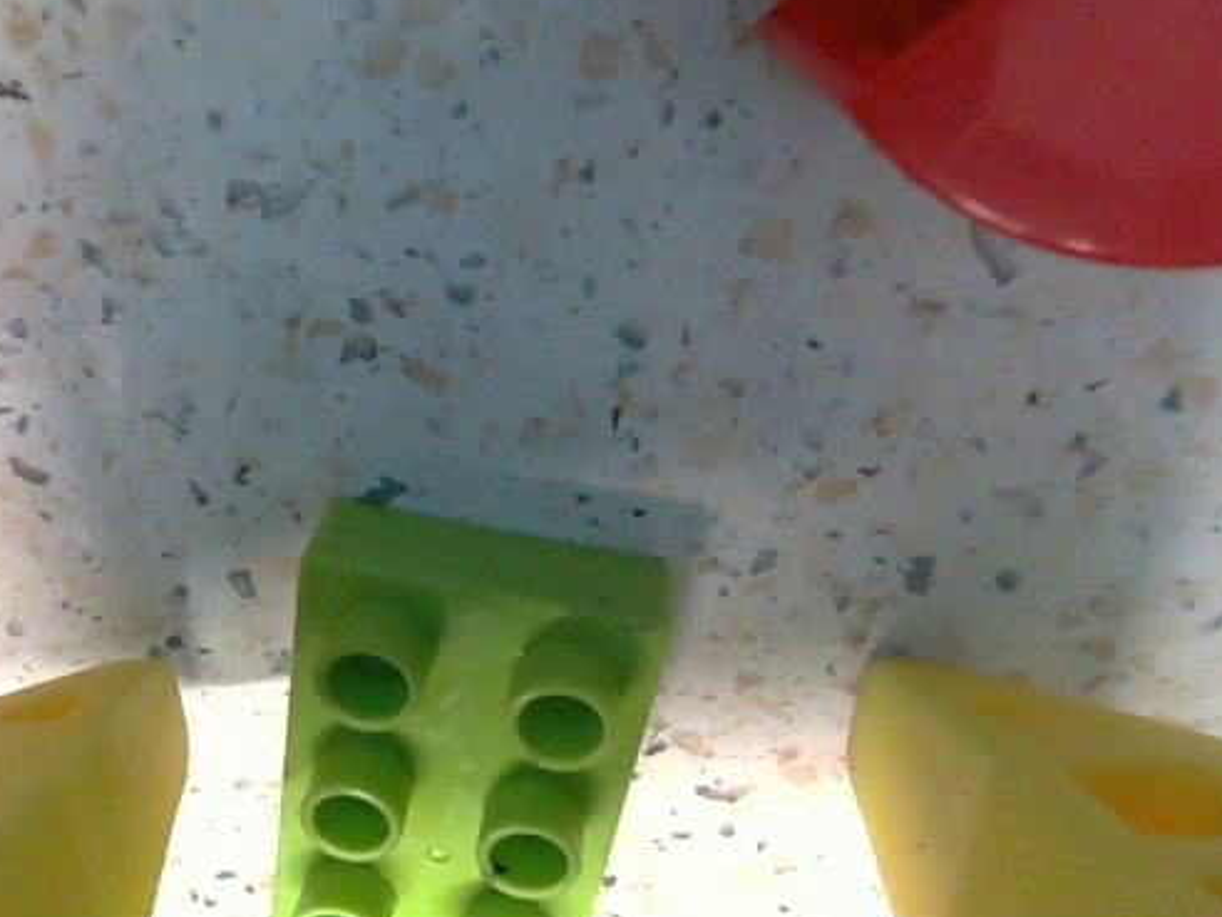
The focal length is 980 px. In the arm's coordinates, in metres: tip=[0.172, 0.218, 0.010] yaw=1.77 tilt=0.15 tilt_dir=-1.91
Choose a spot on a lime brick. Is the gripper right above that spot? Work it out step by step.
Lime brick: at (463, 724)
Where the gripper would land: (517, 709)
Error right in the image ~ -0.004 m
Error up in the image ~ 0.004 m
Image right, in the arm's axes = (cos(yaw), sin(yaw)) = (cos(1.77), sin(1.77)) = (-0.198, 0.980)
Image up, in the arm's axes = (-sin(yaw), cos(yaw)) = (-0.980, -0.198)
Move = error right * image right + error up * image up = -0.004 * (-0.198, 0.980) + 0.004 * (-0.980, -0.198) = (-0.003, -0.005) m
Target = tip + move = (0.172, 0.218) + (-0.003, -0.005) = (0.169, 0.213) m
Distance to move = sqrt((-0.003)**2 + (-0.005)**2) = 0.006 m
Lined up (within 0.02 m)? 0.006 < 0.02, so yes
